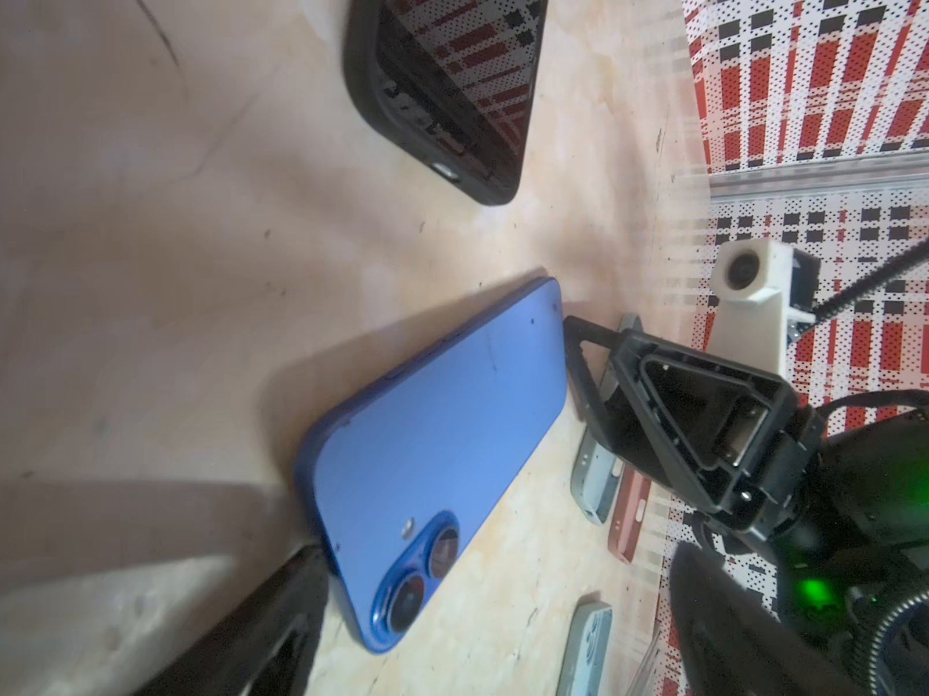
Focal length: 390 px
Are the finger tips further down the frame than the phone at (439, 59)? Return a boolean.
True.
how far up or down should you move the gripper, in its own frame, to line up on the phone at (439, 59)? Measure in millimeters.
Move the gripper 106 millimeters up.
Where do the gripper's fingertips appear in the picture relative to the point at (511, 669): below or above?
The gripper's fingertips appear above the point at (511, 669) in the picture.
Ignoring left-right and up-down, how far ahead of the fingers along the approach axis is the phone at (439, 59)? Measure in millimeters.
Something like 72 millimeters.
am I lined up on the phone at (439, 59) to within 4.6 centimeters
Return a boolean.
false
